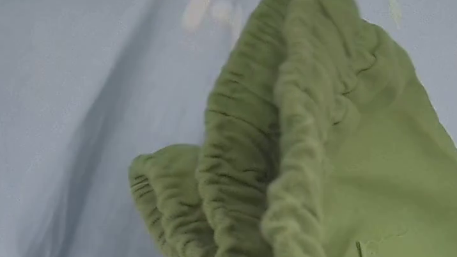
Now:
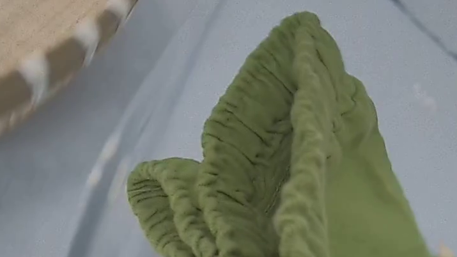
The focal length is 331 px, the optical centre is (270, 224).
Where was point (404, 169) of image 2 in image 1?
[444, 116]
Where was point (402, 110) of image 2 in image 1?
[444, 60]
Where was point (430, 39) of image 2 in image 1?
out of view
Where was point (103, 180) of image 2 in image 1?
out of view
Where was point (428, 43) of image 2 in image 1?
out of view
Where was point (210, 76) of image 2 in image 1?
out of view
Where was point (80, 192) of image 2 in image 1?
out of view
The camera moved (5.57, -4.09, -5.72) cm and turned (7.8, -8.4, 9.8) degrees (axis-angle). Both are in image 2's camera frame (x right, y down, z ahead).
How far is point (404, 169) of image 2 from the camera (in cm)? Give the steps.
Same point in image 1: (444, 116)
Lens distortion: too large to triangulate
Estimated depth ≈ 35.3 cm
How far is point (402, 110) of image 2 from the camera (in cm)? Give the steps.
Same point in image 1: (444, 60)
Lens distortion: too large to triangulate
Estimated depth ≈ 39.1 cm
